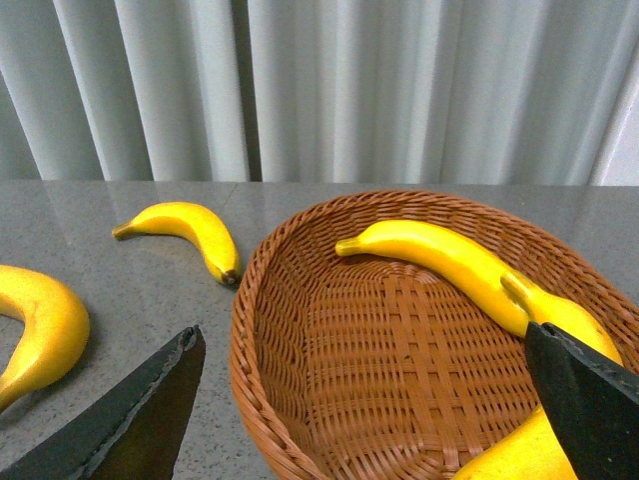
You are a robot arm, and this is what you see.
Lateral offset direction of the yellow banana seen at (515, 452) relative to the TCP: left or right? right
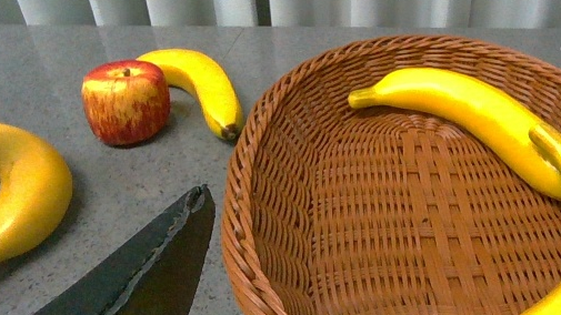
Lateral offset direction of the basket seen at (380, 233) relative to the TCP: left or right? right
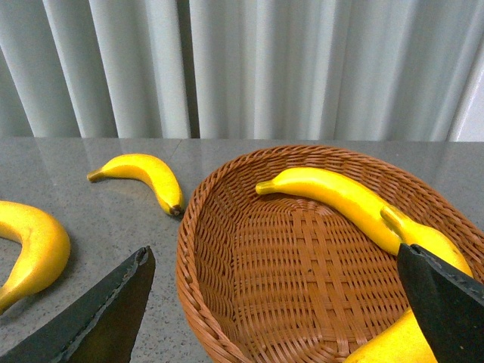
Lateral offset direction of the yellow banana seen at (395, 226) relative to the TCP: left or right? right
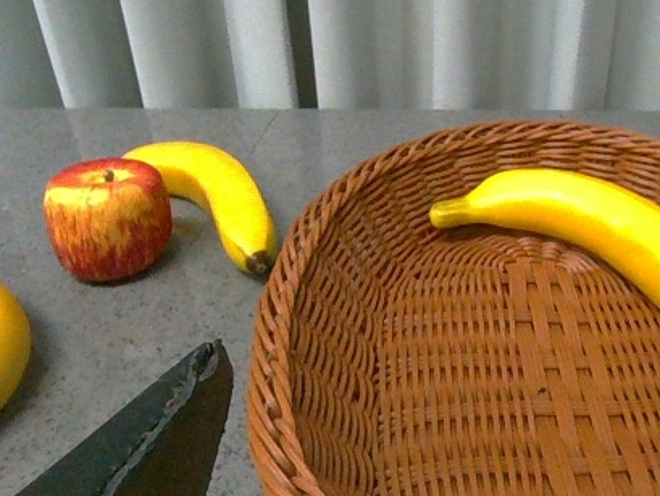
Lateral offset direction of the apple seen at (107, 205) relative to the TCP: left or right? left
